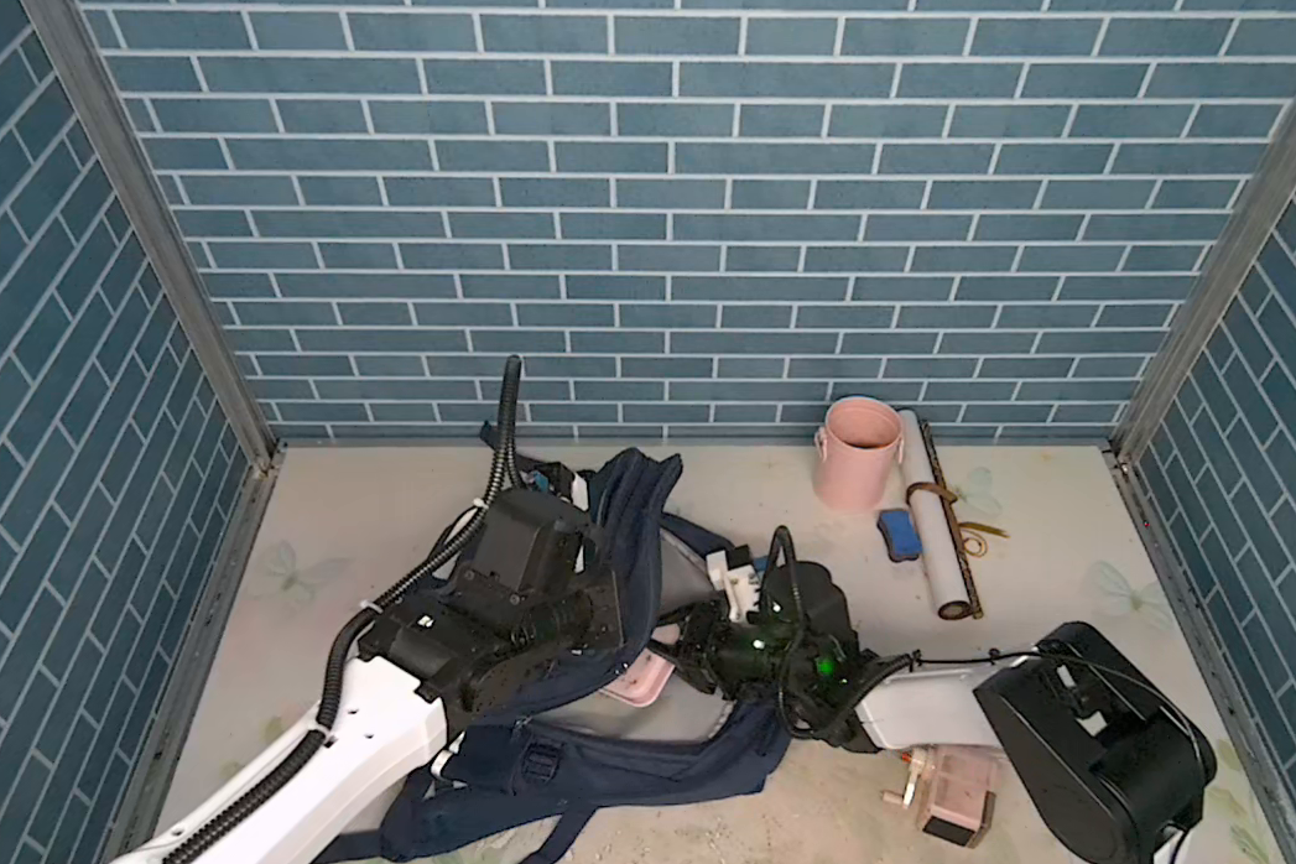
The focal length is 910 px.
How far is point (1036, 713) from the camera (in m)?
0.552
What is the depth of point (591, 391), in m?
1.206
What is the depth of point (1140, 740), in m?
0.545
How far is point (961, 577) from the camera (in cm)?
107.4
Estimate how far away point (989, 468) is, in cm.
122.8
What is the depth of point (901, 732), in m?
0.711
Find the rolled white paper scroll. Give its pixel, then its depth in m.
(947, 563), 1.078 m
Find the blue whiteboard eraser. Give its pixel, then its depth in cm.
(904, 540), 112.2 cm
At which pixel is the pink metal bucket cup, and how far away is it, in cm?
(859, 447), 108.4 cm
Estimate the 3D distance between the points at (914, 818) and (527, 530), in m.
0.552
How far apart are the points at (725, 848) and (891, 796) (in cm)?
17.7
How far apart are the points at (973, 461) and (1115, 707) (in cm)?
69.0
